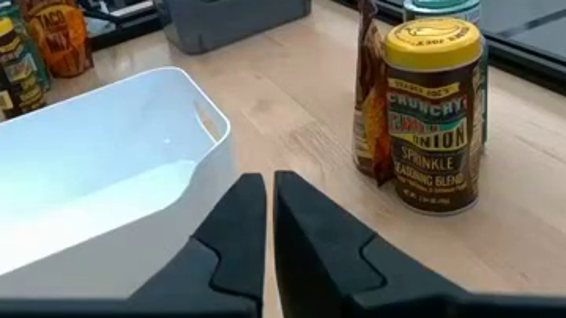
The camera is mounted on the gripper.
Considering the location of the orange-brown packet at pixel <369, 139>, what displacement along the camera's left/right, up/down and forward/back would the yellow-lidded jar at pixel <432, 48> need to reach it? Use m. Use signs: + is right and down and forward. -0.012, 0.051, 0.067
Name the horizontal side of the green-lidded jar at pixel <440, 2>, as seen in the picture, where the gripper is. left
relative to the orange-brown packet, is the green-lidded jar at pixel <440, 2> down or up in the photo up
